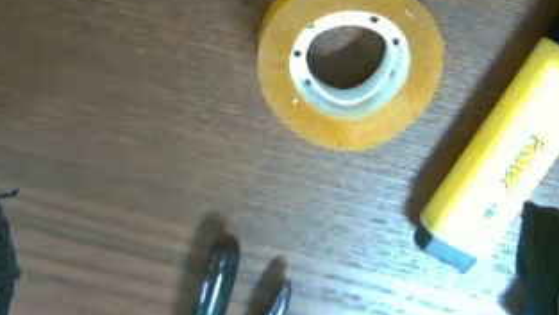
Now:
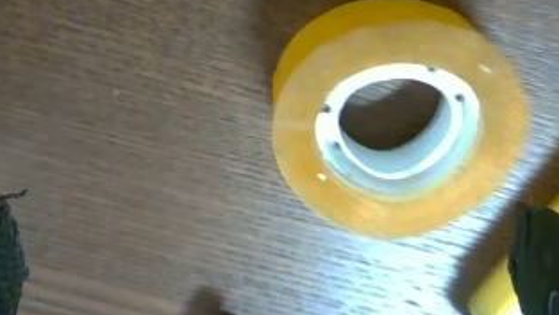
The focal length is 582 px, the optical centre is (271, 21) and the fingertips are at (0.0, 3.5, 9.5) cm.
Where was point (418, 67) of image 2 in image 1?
[363, 16]
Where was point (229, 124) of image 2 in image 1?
[227, 73]
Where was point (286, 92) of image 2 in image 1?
[265, 40]
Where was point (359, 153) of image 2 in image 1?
[326, 89]
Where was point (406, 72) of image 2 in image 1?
[354, 20]
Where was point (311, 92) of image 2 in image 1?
[283, 35]
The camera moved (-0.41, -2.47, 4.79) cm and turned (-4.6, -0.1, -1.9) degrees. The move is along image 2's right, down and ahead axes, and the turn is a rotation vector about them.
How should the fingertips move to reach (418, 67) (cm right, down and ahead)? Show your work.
In image 1: (363, 16)
Lens distortion: small
Without the rotation = (363, 16) rotated by (4.6, 0.1, 1.9) degrees = (365, -28)
Disparity in y = -28 - 67 = -95 px
Pixels from centre = -28 - 21 = -49 px
Depth = (focal length * move down - pixels from centre * move ahead) / disparity = (582 * (-2.47) - (-49) * 4.79) / (-95) = (-1437.54 - (-234.71)) / (-95) = -1202.83 / (-95) = 12.7 cm
Right of the camera = (x - centre x) * depth / focal length = (418 - 271) * 12.7 / 582 = 3.2 cm
Down from the camera = (y - centre y) * depth / focal length = (67 - 21) * 12.7 / 582 = 1.0 cm
Offset = (right, down, depth) - fingertips = (3.2, 1.0, 12.7) - (0.0, 3.5, 9.5) = (3.2, -2.5, 3.2) cm
Between the fingers? no
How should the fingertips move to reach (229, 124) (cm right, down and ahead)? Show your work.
In image 1: (227, 73)
Lens distortion: small
Without the rotation = (227, 73) rotated by (4.6, 0.1, 1.9) degrees = (227, 25)
Disparity in y = 25 - 124 = -99 px
Pixels from centre = 25 - 21 = 4 px
Depth = (focal length * move down - pixels from centre * move ahead) / disparity = (582 * (-2.47) - 4 * 4.79) / (-99) = (-1437.54 - 19.16) / (-99) = -1456.7 / (-99) = 14.7 cm
Right of the camera = (x - centre x) * depth / focal length = (229 - 271) * 14.7 / 582 = -1.1 cm
Down from the camera = (y - centre y) * depth / focal length = (124 - 21) * 14.7 / 582 = 2.6 cm
Offset = (right, down, depth) - fingertips = (-1.1, 2.6, 14.7) - (0.0, 3.5, 9.5) = (-1.1, -0.9, 5.2) cm
Between the fingers? no
